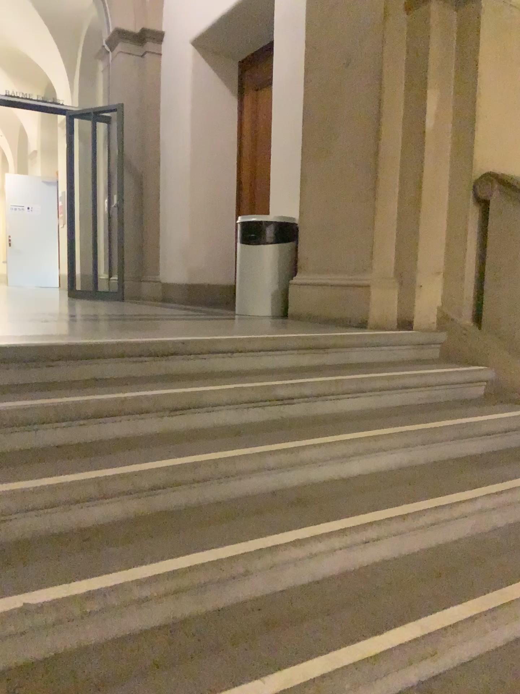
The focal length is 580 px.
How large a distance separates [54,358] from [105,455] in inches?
24.3

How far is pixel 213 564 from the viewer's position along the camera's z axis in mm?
1501

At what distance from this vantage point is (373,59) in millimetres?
3195

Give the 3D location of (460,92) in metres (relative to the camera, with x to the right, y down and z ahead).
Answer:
(1.08, -1.32, 3.08)

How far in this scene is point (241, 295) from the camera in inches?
172

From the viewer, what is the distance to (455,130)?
10.1ft

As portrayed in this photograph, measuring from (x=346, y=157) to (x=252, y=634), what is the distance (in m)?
2.66

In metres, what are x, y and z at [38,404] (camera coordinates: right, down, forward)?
(-0.73, 0.21, 1.91)

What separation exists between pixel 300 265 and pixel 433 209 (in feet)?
3.21

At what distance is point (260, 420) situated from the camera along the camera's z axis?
218cm

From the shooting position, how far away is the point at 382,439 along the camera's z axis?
2172 millimetres

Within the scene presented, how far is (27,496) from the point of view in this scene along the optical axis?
154 cm

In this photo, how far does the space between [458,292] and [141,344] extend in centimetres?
180

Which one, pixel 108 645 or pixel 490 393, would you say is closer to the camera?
pixel 108 645

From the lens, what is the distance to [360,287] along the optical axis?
130 inches

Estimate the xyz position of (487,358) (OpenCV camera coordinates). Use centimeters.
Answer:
(117, 9, 295)

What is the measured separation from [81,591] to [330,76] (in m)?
3.18

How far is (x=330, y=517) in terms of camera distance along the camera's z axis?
1748mm

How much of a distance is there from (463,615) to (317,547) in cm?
42

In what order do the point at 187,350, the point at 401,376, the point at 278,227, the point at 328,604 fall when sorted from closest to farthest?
the point at 328,604
the point at 187,350
the point at 401,376
the point at 278,227

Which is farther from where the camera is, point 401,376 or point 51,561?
point 401,376

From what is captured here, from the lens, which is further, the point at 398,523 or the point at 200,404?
the point at 200,404

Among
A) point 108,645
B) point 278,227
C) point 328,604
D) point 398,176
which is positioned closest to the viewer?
point 108,645
